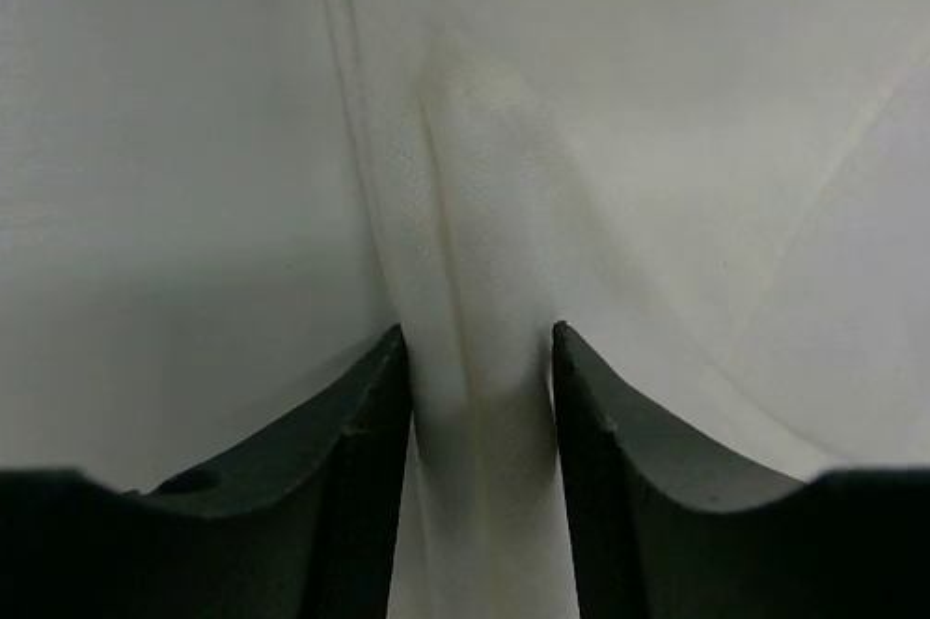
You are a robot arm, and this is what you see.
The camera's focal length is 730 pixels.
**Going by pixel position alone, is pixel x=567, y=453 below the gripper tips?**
yes

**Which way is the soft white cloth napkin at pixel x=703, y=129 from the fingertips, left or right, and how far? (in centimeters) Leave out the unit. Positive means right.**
6.2

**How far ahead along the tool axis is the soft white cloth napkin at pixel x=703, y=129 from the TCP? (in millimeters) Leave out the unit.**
73

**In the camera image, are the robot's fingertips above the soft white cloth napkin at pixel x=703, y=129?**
no

